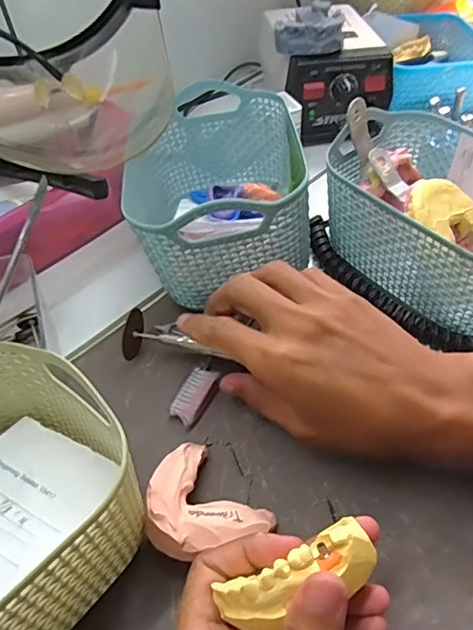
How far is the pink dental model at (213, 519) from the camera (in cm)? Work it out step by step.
Endpoints: (179, 445), (269, 532)
True size ≈ 6.4 cm
Apparent size = √((269 − 179)² + (532 − 445)²) = 125 px
Focal length ≈ 520 px
Distance = focal length × true size ÷ apparent size = 520 × 6.4 ÷ 125 = 26.6 cm
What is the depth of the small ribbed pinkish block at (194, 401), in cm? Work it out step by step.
Endpoints: (219, 372), (183, 425)
True size ≈ 4.0 cm
Apparent size = √((219 − 183)² + (425 − 372)²) = 64 px
Distance = focal length × true size ÷ apparent size = 520 × 4.0 ÷ 64 = 32.5 cm
